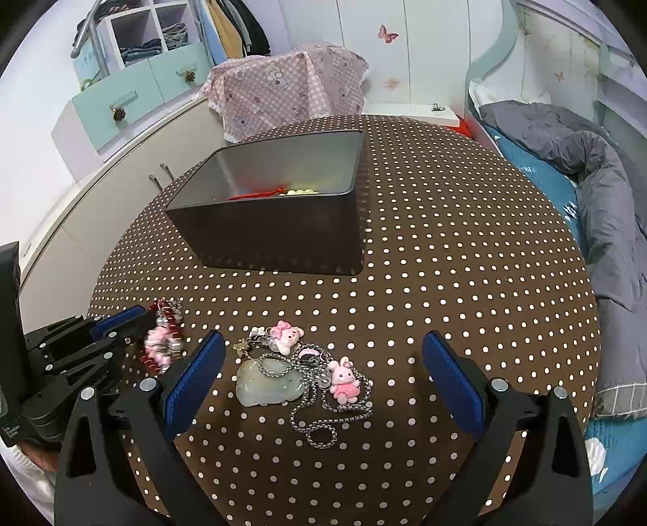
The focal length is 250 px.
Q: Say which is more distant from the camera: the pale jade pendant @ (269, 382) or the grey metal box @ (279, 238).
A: the grey metal box
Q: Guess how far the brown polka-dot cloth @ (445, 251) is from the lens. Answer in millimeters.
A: 169 millimetres
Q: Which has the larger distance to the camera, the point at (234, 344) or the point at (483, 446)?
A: the point at (234, 344)
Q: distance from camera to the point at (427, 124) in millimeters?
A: 309 millimetres
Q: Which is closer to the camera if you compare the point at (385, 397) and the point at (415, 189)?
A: the point at (385, 397)
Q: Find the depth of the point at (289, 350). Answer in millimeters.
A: 132 millimetres
